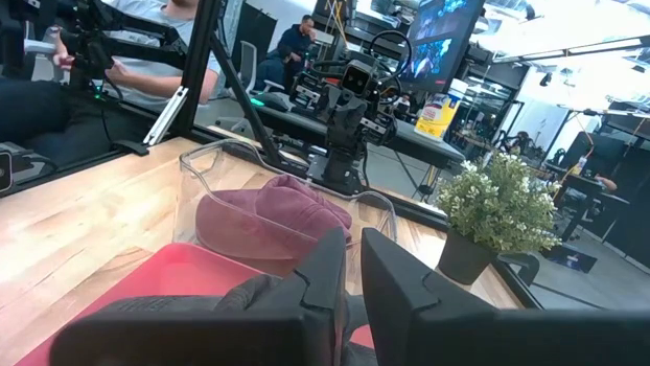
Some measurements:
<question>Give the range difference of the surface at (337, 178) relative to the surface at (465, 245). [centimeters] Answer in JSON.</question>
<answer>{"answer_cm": 23.4}</answer>
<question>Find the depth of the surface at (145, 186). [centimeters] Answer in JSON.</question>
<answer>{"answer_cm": 51.4}</answer>
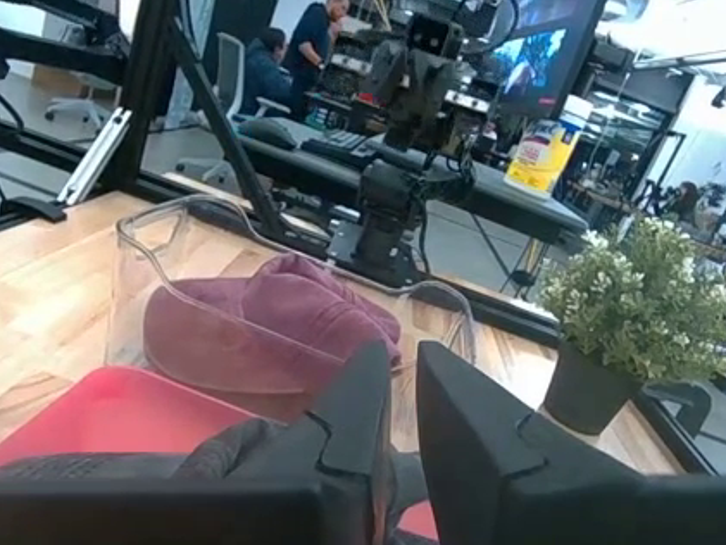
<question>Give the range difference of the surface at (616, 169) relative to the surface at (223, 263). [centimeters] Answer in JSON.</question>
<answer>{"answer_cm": 432.2}</answer>
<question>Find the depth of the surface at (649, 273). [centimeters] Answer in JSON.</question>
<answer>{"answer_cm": 49.7}</answer>
